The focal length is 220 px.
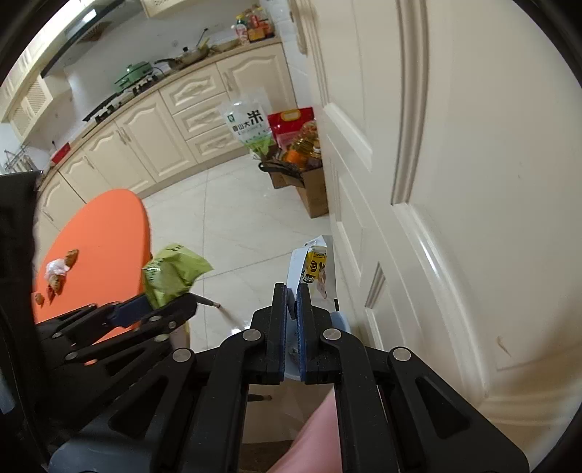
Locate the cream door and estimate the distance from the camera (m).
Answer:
[455, 182], 0.132 m

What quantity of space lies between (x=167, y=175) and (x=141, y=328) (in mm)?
1747

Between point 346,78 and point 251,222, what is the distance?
1010 millimetres

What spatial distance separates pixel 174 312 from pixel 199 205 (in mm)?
1366

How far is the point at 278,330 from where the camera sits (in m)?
0.081

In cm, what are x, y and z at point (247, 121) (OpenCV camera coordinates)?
(-25.6, -71.9, 127.9)

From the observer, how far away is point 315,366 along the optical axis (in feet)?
0.215

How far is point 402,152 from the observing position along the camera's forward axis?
184 millimetres

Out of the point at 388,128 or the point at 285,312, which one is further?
the point at 388,128

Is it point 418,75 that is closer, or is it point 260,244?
point 418,75

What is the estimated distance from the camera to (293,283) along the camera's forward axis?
0.125 meters

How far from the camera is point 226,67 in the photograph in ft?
3.414

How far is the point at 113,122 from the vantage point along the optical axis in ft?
3.489

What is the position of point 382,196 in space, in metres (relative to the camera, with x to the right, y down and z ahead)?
(0.122, -0.051, 0.272)

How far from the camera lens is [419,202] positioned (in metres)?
0.201

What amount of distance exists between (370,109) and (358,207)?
23.5 centimetres

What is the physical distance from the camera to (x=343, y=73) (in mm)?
253

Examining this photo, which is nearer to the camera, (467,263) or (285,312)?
(285,312)
